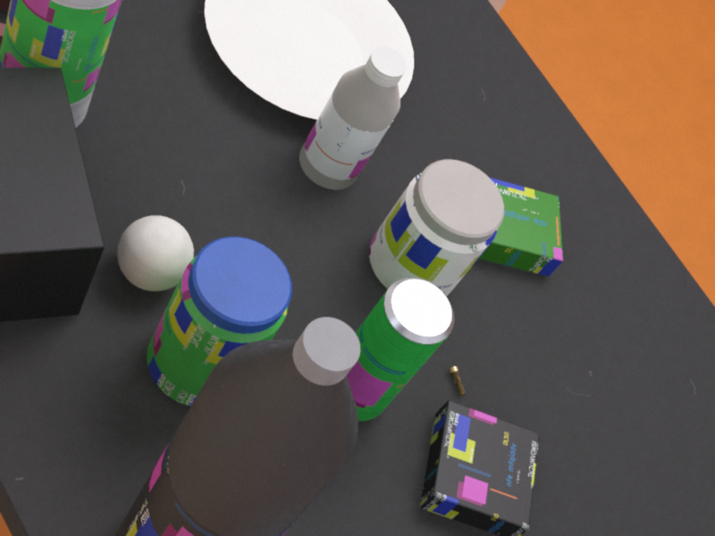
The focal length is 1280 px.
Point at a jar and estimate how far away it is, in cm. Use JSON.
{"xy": [438, 226], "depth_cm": 97.9}
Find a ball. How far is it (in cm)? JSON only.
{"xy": [155, 253], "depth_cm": 93.2}
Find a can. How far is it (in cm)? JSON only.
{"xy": [398, 342], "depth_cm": 88.3}
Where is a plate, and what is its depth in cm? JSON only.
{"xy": [303, 45], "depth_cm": 116.5}
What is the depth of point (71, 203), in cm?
87.5
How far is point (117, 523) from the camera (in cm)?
87.0
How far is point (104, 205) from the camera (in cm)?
100.0
